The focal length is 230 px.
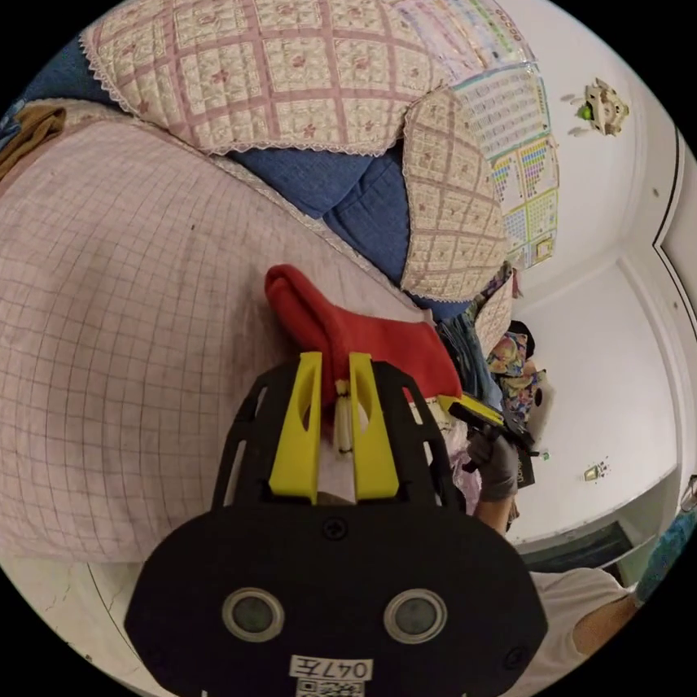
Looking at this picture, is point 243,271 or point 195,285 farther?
point 243,271

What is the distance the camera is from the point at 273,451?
69mm

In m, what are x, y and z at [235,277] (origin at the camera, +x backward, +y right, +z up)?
(-0.304, -0.166, 0.106)

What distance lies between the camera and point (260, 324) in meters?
0.314

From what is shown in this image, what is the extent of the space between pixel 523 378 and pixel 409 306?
2012mm

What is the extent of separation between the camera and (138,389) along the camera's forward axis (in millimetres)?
158

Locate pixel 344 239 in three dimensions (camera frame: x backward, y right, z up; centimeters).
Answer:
(-74.3, -1.3, 37.6)

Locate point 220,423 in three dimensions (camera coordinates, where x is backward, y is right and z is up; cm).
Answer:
(-21.2, -13.6, -8.0)

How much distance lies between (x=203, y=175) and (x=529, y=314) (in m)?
3.271

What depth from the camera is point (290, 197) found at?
0.537m

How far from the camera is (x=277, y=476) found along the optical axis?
6.2 cm

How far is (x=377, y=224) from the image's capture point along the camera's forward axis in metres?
0.698

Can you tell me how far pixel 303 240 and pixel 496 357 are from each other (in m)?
2.453

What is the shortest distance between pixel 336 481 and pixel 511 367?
2568 mm

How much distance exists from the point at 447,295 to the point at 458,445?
0.832 m

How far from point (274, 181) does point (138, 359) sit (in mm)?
539

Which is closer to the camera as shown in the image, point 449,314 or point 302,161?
point 302,161

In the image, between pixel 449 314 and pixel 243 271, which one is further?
pixel 449 314

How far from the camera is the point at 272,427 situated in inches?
3.00

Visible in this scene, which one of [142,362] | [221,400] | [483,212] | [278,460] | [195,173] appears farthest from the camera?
[483,212]

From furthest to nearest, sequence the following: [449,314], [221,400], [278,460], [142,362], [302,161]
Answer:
1. [449,314]
2. [302,161]
3. [221,400]
4. [142,362]
5. [278,460]

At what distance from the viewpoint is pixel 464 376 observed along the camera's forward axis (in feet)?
3.035

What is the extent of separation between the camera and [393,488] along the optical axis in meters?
0.061
